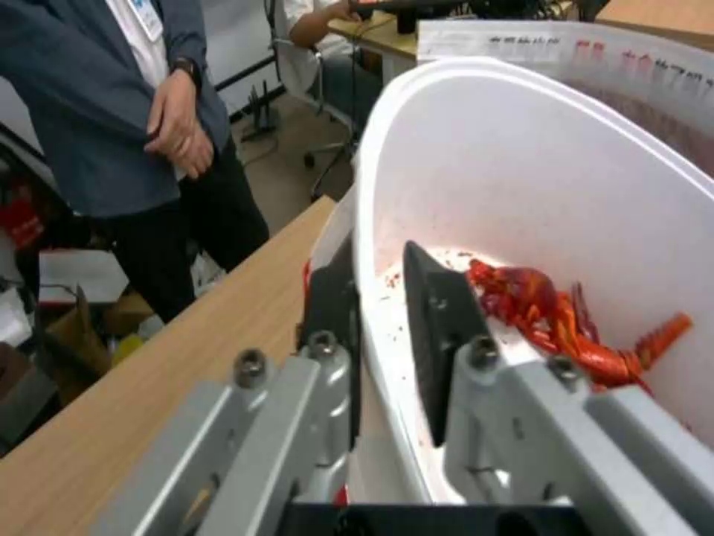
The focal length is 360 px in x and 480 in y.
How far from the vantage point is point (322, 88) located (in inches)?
69.80

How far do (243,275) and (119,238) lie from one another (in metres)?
0.385

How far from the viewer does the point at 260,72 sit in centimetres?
278.5

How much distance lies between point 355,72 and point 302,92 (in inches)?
14.36

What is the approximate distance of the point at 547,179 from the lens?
0.742ft

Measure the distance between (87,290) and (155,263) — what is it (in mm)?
837

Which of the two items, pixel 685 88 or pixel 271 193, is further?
pixel 271 193

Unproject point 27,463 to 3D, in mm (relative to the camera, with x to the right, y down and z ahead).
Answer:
(-459, 201, 501)

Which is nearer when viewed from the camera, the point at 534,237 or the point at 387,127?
the point at 387,127

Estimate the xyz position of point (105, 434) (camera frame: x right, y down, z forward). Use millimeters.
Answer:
(-357, 174, 512)

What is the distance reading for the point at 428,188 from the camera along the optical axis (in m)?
0.216

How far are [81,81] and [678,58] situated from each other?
856mm

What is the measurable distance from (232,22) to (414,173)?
279.2 cm

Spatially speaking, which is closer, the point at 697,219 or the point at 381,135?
the point at 381,135

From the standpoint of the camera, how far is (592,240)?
0.232m

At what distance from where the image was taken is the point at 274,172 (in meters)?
2.404

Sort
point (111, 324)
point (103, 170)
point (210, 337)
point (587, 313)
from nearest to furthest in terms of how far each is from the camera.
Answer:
point (587, 313), point (210, 337), point (103, 170), point (111, 324)

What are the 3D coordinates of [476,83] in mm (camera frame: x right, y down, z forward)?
(67, -79, 202)

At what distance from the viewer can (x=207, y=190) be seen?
3.094 feet

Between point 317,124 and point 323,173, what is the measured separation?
2.090 ft

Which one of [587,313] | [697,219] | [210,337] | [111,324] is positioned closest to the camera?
[697,219]

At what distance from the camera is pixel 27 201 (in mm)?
1918

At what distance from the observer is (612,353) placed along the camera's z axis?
8.80 inches
